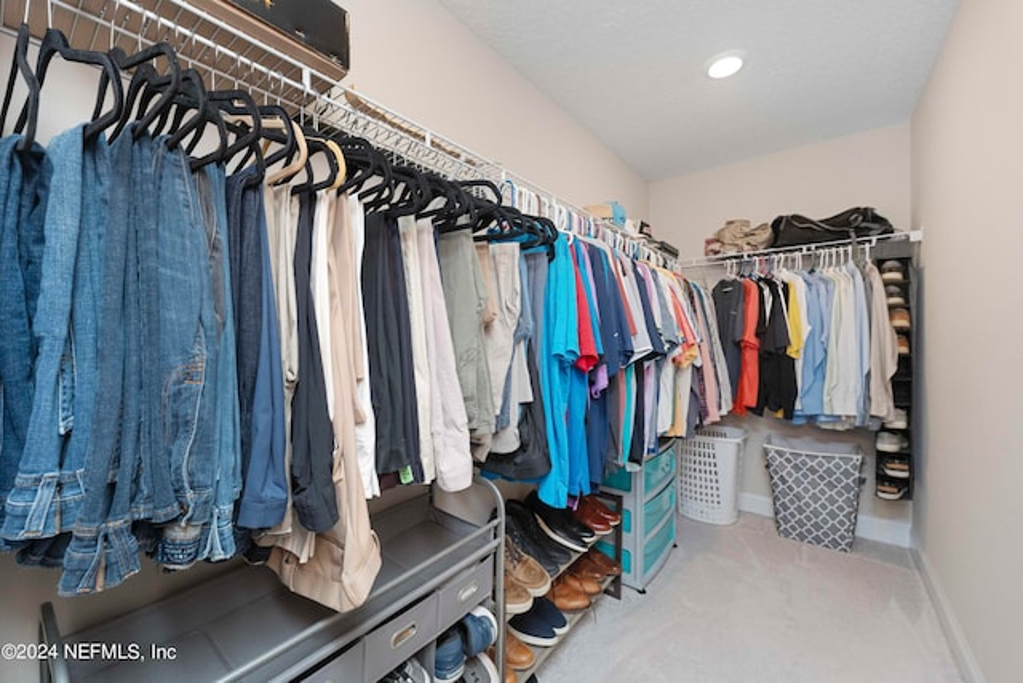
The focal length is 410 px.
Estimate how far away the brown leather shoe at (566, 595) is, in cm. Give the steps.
Edges: (553, 582), (589, 605)
True span parallel to the image plane ≈ 18.0 cm
Apparent span = √((589 − 553)² + (605 − 582)²) = 43 px
Depth = focal length × true span ÷ apparent span = 410 × 18.0 ÷ 43 = 171.6 cm
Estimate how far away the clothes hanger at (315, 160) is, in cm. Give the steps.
Edges: (317, 135), (317, 191)
True span parallel to the image plane ≈ 9.8 cm
Apparent span = 191 − 135 = 56 px
Depth = focal length × true span ÷ apparent span = 410 × 9.8 ÷ 56 = 71.8 cm
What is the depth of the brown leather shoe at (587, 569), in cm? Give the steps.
Edges: (578, 558), (601, 580)
True span parallel to the image plane ≈ 15.1 cm
Apparent span = √((601 − 578)² + (580 − 558)²) = 32 px
Depth = focal length × true span ÷ apparent span = 410 × 15.1 ÷ 32 = 193.5 cm
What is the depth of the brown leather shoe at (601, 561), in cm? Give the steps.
Edges: (589, 550), (619, 575)
True span parallel to the image plane ≈ 18.6 cm
Apparent span = √((619 − 589)² + (575 − 550)²) = 39 px
Depth = focal length × true span ÷ apparent span = 410 × 18.6 ÷ 39 = 195.5 cm
